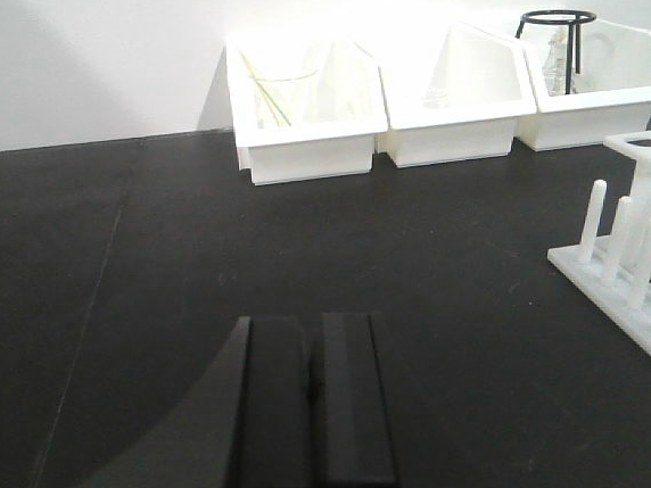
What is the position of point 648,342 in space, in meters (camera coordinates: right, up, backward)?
(0.199, -0.061, -0.360)

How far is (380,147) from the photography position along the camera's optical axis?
0.650 m

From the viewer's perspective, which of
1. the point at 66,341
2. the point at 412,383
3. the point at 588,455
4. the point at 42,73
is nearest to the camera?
the point at 412,383

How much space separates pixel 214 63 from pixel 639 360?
59.4 centimetres

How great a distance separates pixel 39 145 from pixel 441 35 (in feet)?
1.849

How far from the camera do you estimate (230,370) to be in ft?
0.311

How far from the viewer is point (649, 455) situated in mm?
298

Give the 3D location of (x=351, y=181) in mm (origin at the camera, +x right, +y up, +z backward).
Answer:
(28, 67, -600)

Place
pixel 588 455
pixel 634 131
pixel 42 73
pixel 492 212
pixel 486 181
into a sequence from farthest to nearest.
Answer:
pixel 42 73
pixel 634 131
pixel 486 181
pixel 492 212
pixel 588 455

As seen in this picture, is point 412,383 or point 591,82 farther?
point 591,82

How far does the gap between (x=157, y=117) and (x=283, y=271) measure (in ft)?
1.336

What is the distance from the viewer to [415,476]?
72mm

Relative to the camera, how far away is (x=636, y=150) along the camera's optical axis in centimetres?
38.7

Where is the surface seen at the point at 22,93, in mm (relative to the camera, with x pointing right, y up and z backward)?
(-391, 194, -710)

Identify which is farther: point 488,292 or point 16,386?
point 488,292

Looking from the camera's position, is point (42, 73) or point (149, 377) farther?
point (42, 73)

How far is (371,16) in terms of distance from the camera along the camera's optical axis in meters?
0.739

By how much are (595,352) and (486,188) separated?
0.239 metres

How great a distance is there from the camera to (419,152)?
2.017ft

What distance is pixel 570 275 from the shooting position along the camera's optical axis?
428 millimetres

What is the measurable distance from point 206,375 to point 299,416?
0.71 inches

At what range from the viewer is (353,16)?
2.411ft

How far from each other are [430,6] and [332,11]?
5.25 inches
